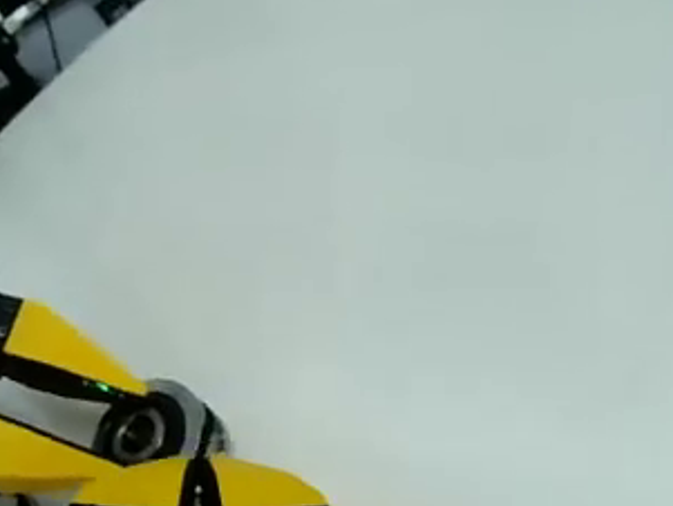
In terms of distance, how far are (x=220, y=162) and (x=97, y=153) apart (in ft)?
0.447

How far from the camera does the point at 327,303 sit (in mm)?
162

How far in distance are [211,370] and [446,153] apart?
4.94 inches

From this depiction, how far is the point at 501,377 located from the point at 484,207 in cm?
6.5

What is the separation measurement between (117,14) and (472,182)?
84.47 inches

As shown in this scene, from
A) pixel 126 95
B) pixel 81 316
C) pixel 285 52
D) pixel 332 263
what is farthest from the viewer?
pixel 126 95

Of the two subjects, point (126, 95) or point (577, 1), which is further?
point (126, 95)

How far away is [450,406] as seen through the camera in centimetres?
12.6

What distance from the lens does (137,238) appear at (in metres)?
0.224

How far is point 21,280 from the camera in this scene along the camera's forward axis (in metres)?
0.236

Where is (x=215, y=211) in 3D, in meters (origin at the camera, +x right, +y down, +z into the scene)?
(-0.056, -0.019, 0.216)

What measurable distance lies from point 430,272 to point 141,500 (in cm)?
11.3

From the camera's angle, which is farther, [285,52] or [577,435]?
[285,52]

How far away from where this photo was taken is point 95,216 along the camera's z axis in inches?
9.99

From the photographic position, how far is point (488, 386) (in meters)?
0.126

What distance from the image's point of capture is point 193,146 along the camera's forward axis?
265 mm

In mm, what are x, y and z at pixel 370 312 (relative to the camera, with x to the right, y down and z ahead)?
(11, 19, 155)

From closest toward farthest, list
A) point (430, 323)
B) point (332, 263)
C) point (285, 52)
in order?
1. point (430, 323)
2. point (332, 263)
3. point (285, 52)

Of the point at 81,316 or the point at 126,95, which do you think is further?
the point at 126,95

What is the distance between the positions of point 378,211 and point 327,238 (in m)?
0.023

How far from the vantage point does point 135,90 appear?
1.228ft

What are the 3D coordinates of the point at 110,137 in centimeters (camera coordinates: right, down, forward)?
(-16.9, -8.9, 32.3)

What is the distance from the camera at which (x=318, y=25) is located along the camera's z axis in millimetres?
321
